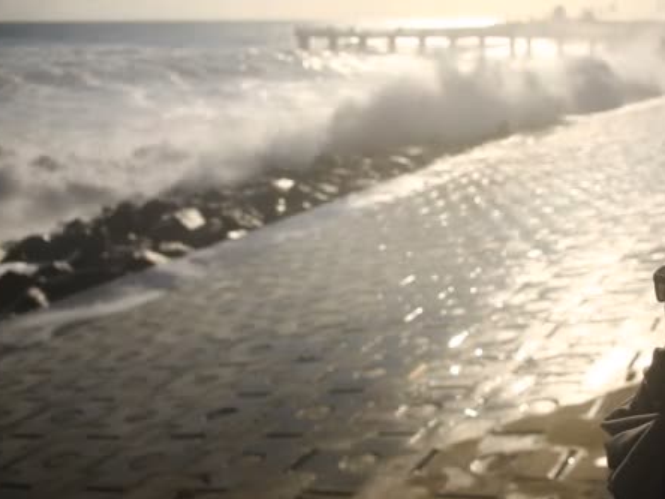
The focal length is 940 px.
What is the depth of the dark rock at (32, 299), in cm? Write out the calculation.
Edge pixels: (12, 309), (49, 301)
Actual size ≈ 35.9 cm
Size in the image = √((49 − 12)² + (309 − 301)²) = 38 px
Distance from the camera = focal length × actual size ÷ size in the image = 940 × 35.9 ÷ 38 = 888.1 cm
